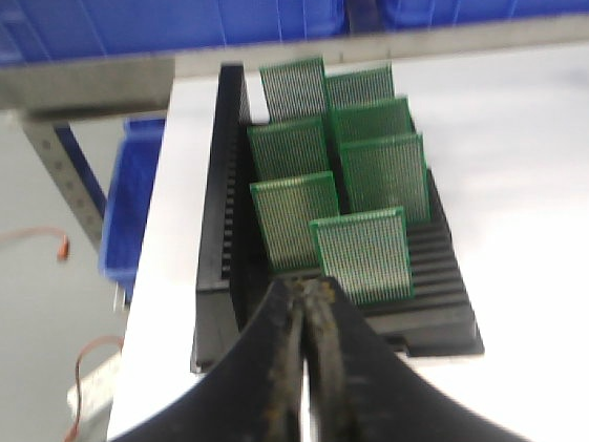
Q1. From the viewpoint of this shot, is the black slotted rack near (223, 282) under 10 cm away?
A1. no

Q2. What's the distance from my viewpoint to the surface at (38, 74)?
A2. about 55.2 cm

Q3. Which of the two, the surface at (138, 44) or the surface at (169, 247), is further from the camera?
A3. the surface at (138, 44)

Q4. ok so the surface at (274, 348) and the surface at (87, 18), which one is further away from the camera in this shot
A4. the surface at (87, 18)

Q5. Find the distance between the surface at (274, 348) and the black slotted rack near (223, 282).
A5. about 21.8 cm

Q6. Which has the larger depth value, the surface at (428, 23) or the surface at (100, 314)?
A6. the surface at (100, 314)

